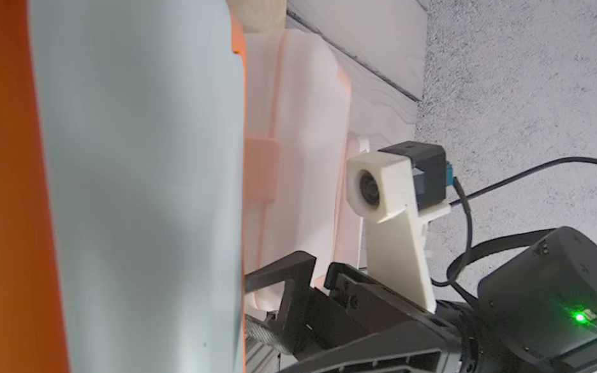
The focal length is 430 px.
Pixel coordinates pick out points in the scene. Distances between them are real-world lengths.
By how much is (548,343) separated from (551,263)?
4.1 cm

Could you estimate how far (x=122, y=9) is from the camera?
64 millimetres

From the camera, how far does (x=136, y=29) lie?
6.5 cm

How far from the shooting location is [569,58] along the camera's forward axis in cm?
63.9

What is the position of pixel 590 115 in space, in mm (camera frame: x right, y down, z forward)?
(387, -88, 634)

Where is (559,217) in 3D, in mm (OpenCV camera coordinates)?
(363, 43, 658)

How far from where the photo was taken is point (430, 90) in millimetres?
709

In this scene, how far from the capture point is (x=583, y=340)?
0.243 m

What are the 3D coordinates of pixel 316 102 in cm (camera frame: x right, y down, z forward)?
(1.2, -6.1, 34.7)

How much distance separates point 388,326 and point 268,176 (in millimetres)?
138

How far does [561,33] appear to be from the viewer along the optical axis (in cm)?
64.2

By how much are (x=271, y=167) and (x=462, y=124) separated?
46.8 cm

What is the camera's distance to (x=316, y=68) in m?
0.339

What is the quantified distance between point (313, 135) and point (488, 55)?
0.444 m

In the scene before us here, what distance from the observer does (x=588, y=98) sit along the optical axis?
63.5 centimetres

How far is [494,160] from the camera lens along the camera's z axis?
0.682 meters

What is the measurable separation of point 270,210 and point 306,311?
78 mm

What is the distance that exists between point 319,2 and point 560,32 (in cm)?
33.7
